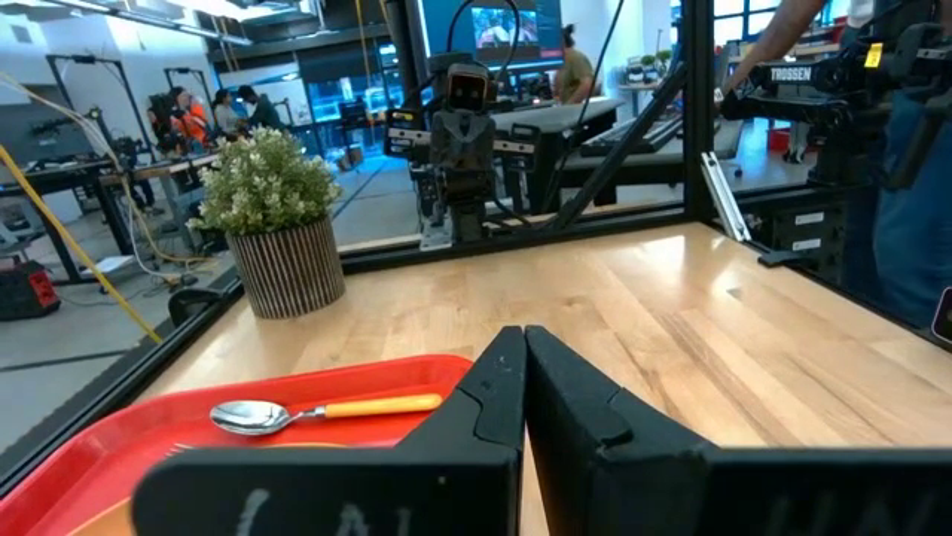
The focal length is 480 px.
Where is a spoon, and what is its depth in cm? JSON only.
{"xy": [246, 417], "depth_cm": 39.7}
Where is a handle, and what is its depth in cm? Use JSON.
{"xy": [384, 407], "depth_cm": 40.2}
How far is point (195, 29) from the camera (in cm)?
498.0
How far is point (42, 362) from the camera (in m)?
2.816
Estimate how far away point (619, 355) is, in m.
0.443
